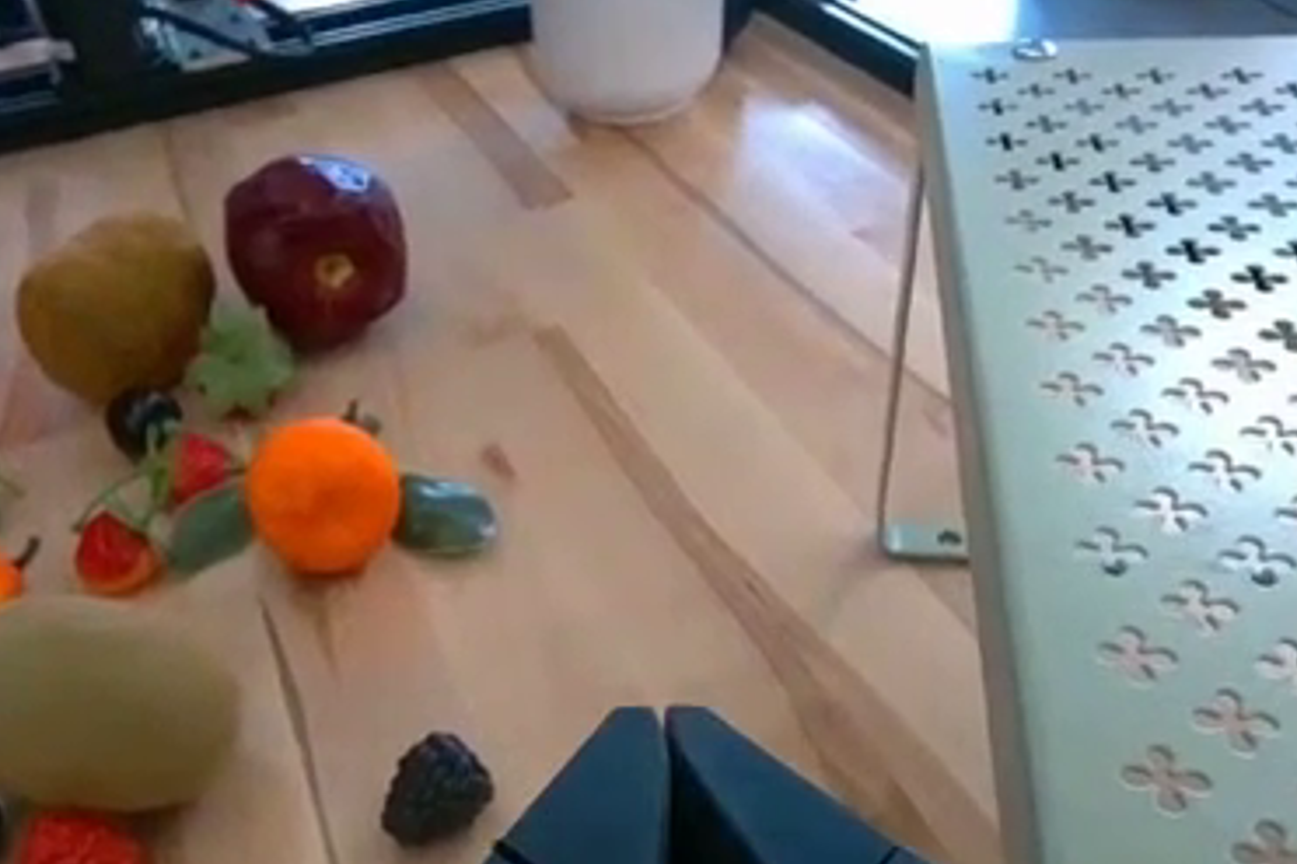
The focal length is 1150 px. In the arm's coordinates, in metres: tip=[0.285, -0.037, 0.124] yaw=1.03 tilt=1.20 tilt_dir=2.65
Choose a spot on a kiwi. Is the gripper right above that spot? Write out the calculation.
Kiwi: at (89, 708)
Going straight down, the gripper lands: below the picture
Error right in the picture ≈ -0.133 m
Error up in the picture ≈ 0.103 m
Picture right, in the arm's axes = (cos(yaw), sin(yaw)) = (cos(1.03), sin(1.03)) = (0.515, 0.857)
Picture up, in the arm's axes = (-sin(yaw), cos(yaw)) = (-0.857, 0.515)
Move = error right * picture right + error up * picture up = -0.133 * (0.515, 0.857) + 0.103 * (-0.857, 0.515) = (-0.157, -0.061) m
New position = tip + move = (0.285, -0.037) + (-0.157, -0.061) = (0.128, -0.098) m
Distance to move = sqrt((-0.157)^2 + (-0.061)^2) = 0.168 m
Lined up (within 0.02 m)? 0.168 >= 0.02, so no
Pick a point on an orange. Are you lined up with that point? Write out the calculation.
Orange: at (323, 494)
Going straight down, the gripper lands: below the picture
Error right in the picture ≈ -0.094 m
Error up in the picture ≈ 0.182 m
Picture right, in the arm's axes = (cos(yaw), sin(yaw)) = (cos(1.03), sin(1.03)) = (0.515, 0.857)
Picture up, in the arm's axes = (-sin(yaw), cos(yaw)) = (-0.857, 0.515)
Move = error right * picture right + error up * picture up = -0.094 * (0.515, 0.857) + 0.182 * (-0.857, 0.515) = (-0.204, 0.013) m
New position = tip + move = (0.285, -0.037) + (-0.204, 0.013) = (0.081, -0.024) m
Distance to move = sqrt((-0.204)^2 + 0.013^2) = 0.204 m
Lined up (within 0.02 m)? 0.204 >= 0.02, so no
